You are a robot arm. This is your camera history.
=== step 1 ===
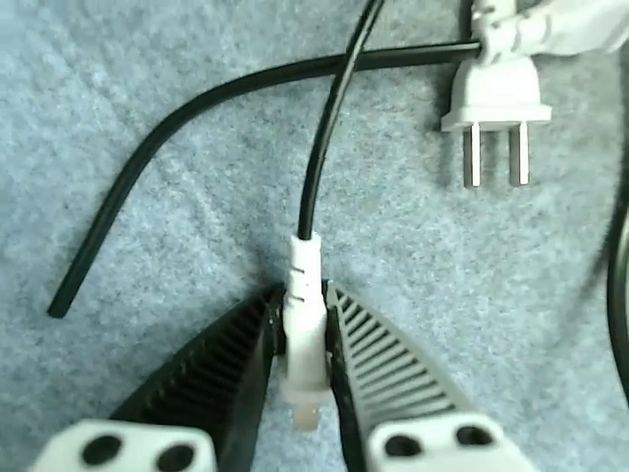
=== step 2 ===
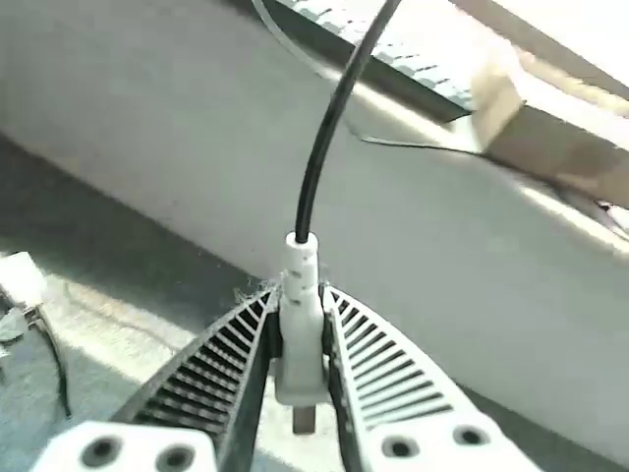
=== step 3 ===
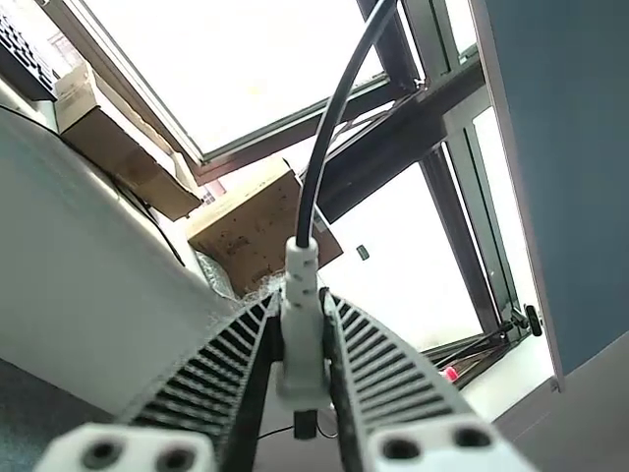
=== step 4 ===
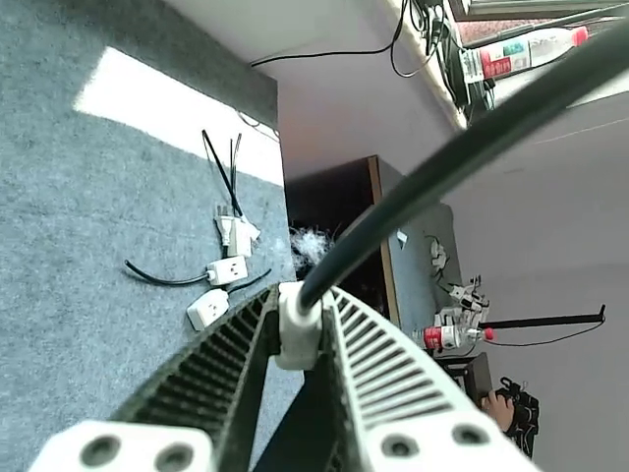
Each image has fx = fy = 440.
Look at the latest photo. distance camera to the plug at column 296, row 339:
12 centimetres
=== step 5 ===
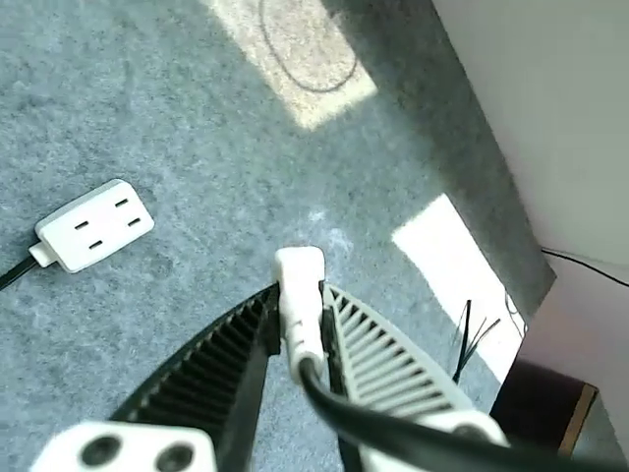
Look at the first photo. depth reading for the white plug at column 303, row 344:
12 centimetres
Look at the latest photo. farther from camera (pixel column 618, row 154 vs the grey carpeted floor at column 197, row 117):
pixel column 618, row 154
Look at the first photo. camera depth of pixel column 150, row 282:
12 centimetres
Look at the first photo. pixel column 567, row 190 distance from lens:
13 centimetres
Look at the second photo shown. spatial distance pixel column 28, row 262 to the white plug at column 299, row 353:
42 centimetres
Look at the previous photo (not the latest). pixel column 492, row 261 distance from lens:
169 centimetres
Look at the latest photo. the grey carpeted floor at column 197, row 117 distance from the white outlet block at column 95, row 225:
9 centimetres
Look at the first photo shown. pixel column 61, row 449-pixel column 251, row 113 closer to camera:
pixel column 61, row 449
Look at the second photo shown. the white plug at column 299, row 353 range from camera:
12 centimetres
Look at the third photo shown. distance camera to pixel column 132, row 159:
51 centimetres
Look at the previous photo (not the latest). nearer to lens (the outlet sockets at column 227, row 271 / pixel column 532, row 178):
the outlet sockets at column 227, row 271
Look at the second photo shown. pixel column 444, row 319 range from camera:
49 centimetres
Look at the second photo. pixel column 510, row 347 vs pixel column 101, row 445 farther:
pixel column 510, row 347
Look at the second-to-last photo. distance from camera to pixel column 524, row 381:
166 centimetres
